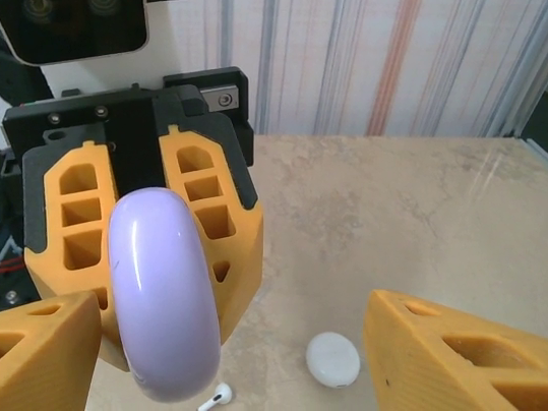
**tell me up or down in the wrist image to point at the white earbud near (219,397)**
Down

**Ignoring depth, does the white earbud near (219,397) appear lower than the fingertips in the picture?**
Yes

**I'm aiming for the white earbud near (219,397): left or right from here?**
Left

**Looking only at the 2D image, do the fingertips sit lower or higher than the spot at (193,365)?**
Higher

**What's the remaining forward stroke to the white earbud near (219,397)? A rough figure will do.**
~15 cm

